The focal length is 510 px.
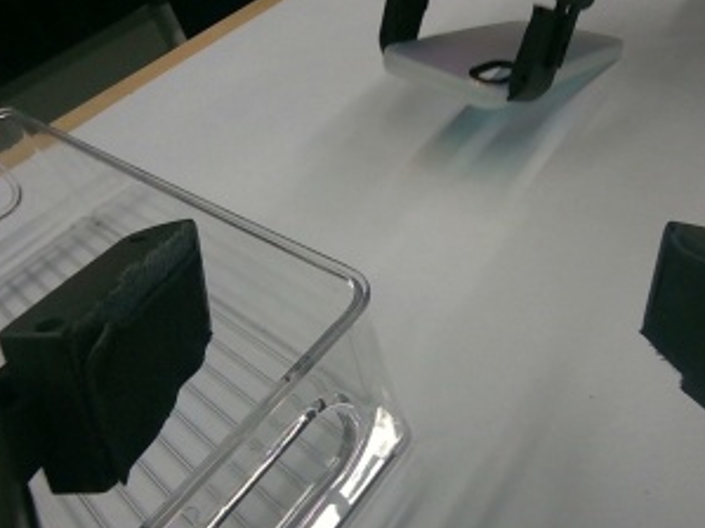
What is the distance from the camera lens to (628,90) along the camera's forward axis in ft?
0.91

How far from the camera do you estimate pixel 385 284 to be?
8.70 inches

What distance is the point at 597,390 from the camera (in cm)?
16.3

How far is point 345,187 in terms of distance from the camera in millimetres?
278

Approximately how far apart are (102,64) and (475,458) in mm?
1851

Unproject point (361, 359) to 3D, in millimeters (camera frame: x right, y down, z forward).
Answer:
(3, 24, 129)

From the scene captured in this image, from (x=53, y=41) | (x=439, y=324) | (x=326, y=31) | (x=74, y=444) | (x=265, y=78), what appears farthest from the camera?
(x=53, y=41)

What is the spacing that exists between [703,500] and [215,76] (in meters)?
0.43

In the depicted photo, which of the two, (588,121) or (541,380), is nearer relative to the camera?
(541,380)

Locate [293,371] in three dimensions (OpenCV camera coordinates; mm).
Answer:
(-12, 23, 112)

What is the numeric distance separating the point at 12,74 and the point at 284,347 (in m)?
1.72

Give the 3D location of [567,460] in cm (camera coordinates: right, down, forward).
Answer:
(6.6, 6.0, 15.1)

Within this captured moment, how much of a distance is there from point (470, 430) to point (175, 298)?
0.12 metres

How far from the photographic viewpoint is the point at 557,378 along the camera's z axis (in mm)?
170

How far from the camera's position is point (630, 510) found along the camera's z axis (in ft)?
0.45

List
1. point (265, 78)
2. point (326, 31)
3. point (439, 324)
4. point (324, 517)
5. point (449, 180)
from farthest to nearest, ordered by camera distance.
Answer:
1. point (326, 31)
2. point (265, 78)
3. point (449, 180)
4. point (439, 324)
5. point (324, 517)

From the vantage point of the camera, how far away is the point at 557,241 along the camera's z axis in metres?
0.21

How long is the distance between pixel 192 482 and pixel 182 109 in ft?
1.16

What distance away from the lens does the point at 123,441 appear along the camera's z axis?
0.07 metres

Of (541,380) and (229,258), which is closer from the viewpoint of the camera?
(541,380)

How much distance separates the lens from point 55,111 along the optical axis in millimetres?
1613

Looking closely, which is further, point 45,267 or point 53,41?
point 53,41

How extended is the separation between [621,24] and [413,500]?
337 mm
